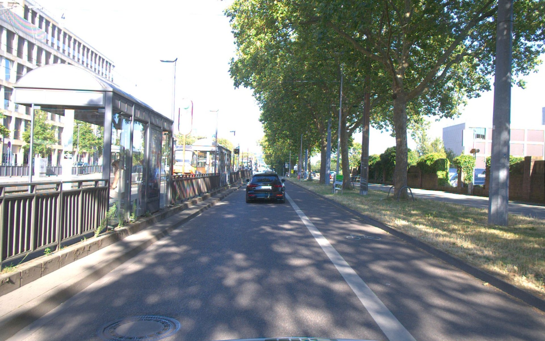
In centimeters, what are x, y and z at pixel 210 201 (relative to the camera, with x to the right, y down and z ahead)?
(-293, 140, 2017)

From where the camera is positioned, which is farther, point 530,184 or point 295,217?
point 530,184

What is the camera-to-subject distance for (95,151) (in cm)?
7945

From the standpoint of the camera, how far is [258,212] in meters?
16.6

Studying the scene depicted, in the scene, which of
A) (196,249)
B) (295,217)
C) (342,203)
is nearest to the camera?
(196,249)

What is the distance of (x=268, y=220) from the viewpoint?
1377 centimetres

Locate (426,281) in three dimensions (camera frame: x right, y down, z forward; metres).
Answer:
(2.10, 1.52, 6.43)

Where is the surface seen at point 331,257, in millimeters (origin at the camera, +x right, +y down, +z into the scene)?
(972, 1500, 8087)

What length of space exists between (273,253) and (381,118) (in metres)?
44.4

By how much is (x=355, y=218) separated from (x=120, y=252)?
868cm

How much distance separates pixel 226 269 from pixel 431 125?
4630cm

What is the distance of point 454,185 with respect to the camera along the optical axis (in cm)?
3766

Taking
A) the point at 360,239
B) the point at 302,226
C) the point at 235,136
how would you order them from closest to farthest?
1. the point at 360,239
2. the point at 302,226
3. the point at 235,136

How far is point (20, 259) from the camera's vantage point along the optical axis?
556 centimetres

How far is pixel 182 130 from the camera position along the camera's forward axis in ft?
58.9

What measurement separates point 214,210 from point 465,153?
25598mm

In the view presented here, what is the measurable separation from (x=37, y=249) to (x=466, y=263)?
20.6 ft

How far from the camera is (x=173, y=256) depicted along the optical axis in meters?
8.03

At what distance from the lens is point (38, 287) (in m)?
5.26

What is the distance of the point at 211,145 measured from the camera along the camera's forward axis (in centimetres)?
2917

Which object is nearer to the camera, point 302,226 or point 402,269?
point 402,269

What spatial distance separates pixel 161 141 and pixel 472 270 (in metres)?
8.62

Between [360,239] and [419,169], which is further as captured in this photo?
[419,169]
